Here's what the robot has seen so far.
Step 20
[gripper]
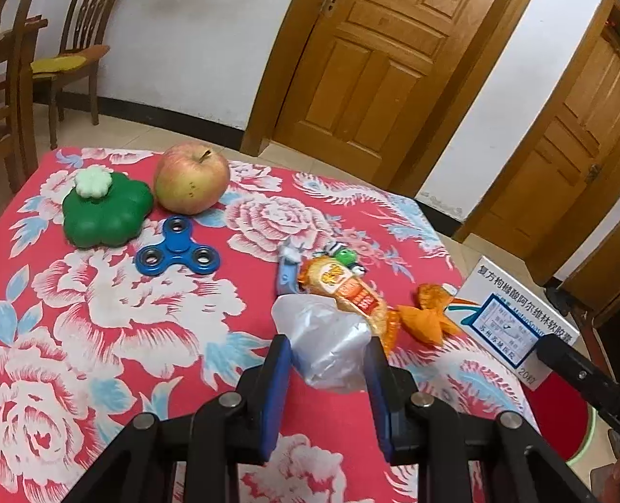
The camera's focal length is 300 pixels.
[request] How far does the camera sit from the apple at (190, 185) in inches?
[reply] 9.3 inches.
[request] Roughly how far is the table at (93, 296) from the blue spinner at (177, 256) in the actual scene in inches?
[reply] 3.1 inches.
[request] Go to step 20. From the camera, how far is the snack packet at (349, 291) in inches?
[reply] 9.5 inches.
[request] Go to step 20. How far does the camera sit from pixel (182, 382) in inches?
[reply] 6.5 inches.
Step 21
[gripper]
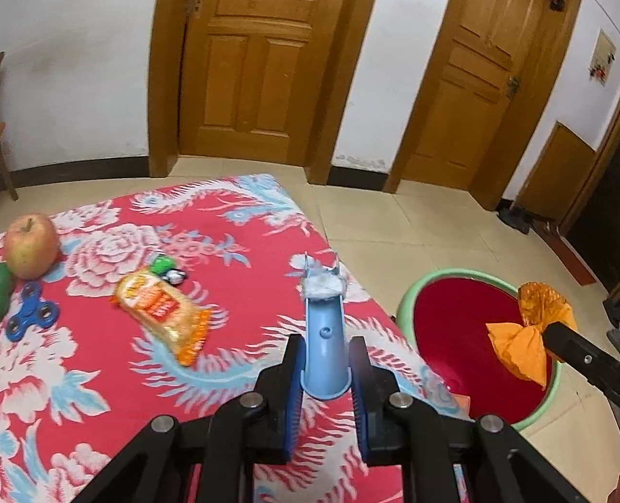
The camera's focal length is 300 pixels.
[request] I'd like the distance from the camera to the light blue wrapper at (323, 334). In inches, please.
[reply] 4.6 inches.
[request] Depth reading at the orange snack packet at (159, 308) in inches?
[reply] 8.3 inches.
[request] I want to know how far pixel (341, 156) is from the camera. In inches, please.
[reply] 60.4 inches.
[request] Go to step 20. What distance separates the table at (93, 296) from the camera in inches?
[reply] 7.1 inches.
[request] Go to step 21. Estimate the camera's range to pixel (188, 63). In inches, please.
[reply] 50.2 inches.
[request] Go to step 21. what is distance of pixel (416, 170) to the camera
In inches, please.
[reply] 74.0 inches.
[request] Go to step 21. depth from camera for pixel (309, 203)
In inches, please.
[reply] 57.6 inches.
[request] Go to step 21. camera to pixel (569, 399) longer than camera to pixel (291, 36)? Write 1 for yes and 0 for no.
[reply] 0
